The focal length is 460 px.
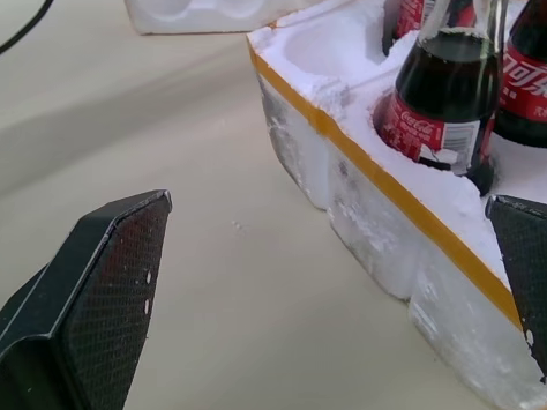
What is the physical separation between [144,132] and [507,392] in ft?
1.066

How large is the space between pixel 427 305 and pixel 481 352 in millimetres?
34

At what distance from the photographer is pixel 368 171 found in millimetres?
215

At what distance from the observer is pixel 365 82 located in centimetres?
24.8

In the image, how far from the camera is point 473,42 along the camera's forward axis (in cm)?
18.6

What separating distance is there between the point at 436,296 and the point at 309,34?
0.601ft

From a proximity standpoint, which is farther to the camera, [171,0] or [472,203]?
[171,0]

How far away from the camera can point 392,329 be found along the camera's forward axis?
10.25 inches

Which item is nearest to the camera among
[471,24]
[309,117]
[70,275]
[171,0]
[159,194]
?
[70,275]

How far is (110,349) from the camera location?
6.9 cm

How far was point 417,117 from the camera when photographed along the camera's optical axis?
204 mm

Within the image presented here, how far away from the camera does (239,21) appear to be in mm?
484

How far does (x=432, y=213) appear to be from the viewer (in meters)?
0.182

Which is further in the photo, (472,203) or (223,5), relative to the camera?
(223,5)

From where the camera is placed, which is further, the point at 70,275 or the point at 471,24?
the point at 471,24

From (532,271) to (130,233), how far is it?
74mm

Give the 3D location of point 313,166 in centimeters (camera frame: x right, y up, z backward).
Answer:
(2.4, 2.4, -28.2)

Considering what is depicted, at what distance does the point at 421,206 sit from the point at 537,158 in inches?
3.95

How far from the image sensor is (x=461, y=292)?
0.188m

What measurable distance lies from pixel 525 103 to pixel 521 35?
3.5cm

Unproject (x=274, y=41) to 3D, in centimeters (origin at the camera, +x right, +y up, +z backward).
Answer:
(0.0, 10.3, -28.1)

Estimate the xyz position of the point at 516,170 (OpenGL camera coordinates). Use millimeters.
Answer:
(127, 18, -240)

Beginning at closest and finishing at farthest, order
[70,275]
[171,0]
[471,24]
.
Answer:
1. [70,275]
2. [471,24]
3. [171,0]
